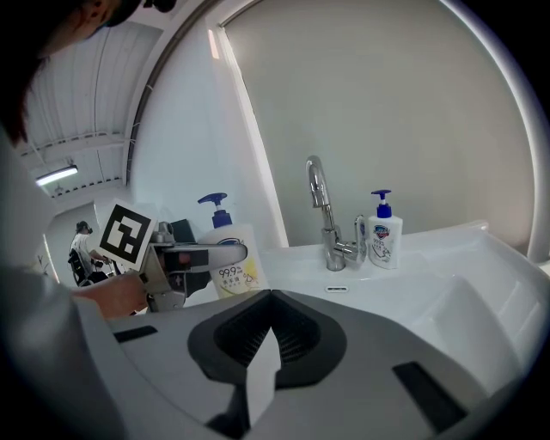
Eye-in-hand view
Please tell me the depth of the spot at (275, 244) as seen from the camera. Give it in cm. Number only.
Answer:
54
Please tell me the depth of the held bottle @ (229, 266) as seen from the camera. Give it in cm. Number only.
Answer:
18
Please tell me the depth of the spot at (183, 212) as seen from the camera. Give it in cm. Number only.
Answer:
70
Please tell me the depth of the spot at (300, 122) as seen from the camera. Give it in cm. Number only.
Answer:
43
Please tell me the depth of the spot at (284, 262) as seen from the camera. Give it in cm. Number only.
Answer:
38
